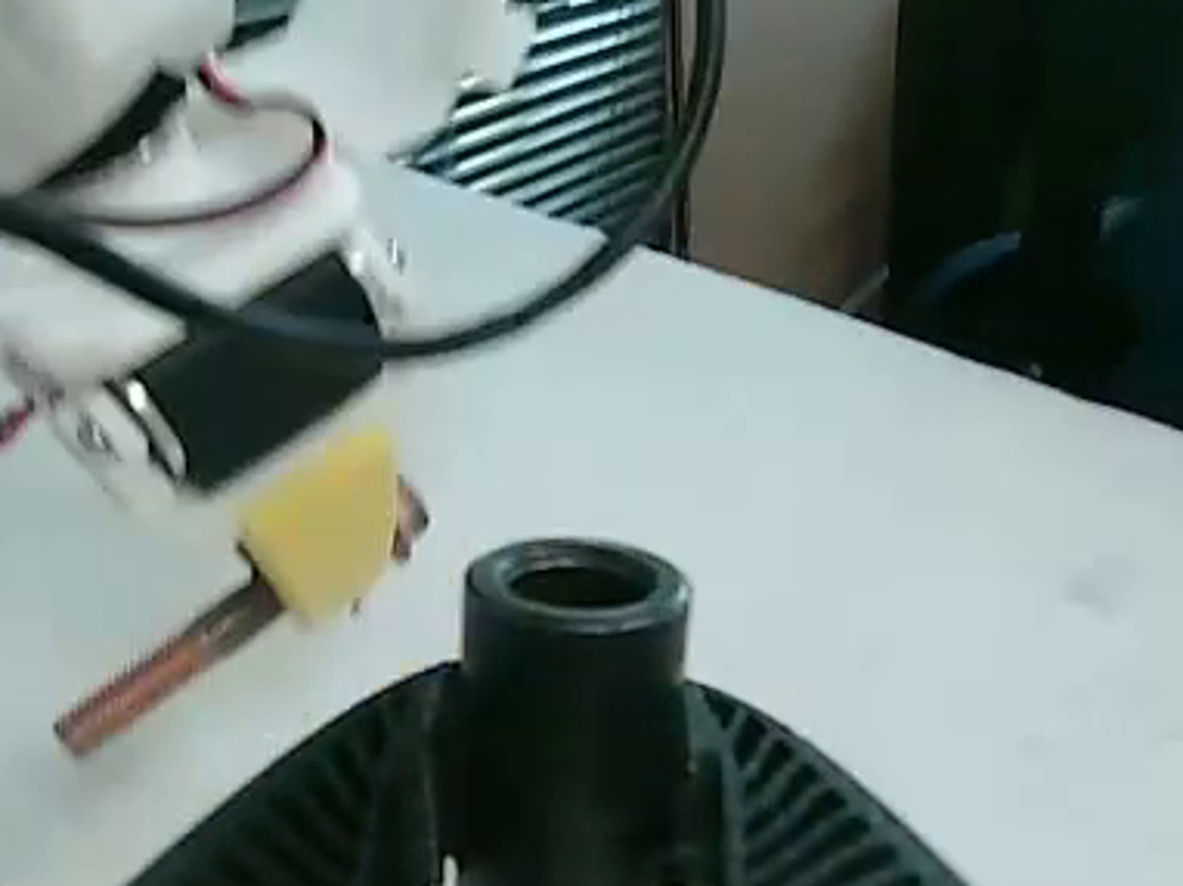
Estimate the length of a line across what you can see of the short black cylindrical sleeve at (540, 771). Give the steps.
True size ≈ 2.1 cm
Edge pixels: (456, 771), (689, 771)
Size in the image = 689 - 456 = 233 px
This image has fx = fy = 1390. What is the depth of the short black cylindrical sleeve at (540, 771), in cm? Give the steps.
Depth = focal length * true size / size in the image = 1390 * 2.1 / 233 = 12.5 cm
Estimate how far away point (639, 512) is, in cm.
39.6
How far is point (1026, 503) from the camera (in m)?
0.41
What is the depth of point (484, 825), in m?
0.13
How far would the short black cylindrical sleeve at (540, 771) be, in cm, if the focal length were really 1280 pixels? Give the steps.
Depth = focal length * true size / size in the image = 1280 * 2.1 / 233 = 11.5 cm
